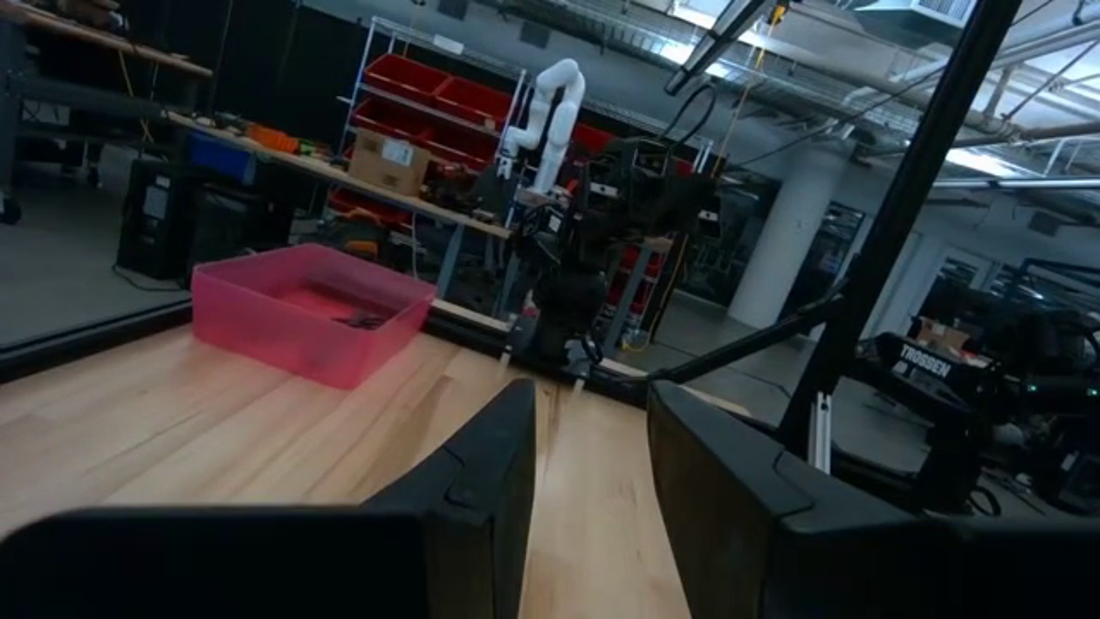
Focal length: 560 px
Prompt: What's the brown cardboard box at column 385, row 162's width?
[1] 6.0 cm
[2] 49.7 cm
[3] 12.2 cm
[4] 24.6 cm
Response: 4

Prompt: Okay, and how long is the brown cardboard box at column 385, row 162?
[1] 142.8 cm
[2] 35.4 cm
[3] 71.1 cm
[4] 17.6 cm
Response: 2

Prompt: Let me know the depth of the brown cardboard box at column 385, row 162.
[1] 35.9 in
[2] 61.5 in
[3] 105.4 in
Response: 3

